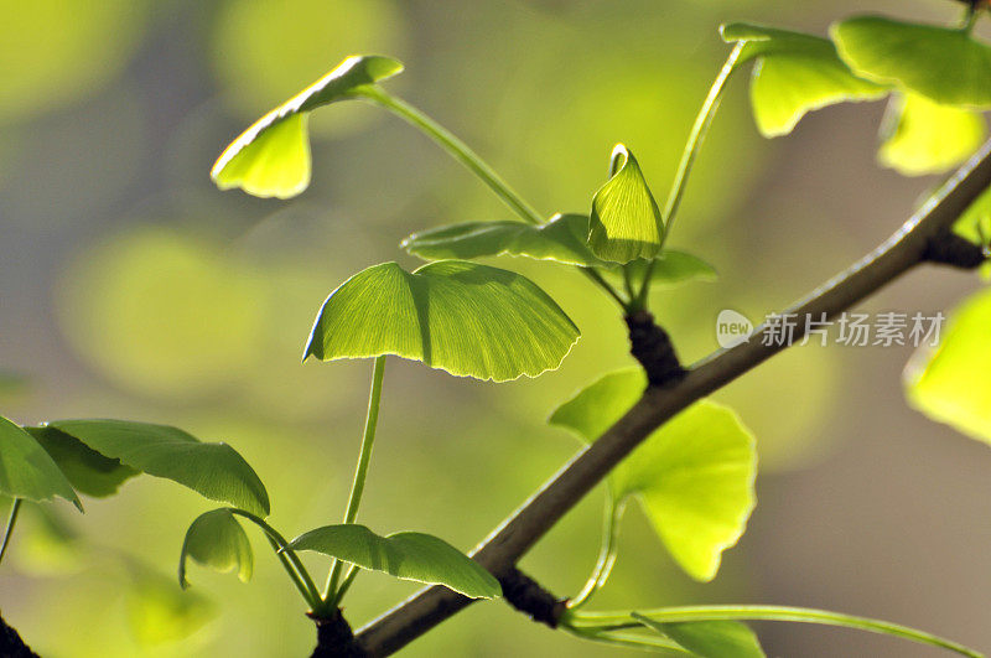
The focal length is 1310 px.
> Measure how far the branch node @ x=653, y=351 and point x=503, y=544 are from each other.
4.6 centimetres
> Which one is deeper in the image, the branch node @ x=653, y=351 or the small green leaflet @ x=445, y=320?
the branch node
> Does point x=930, y=226 lie farther from the camera than point x=965, y=399? (Y/N)
N
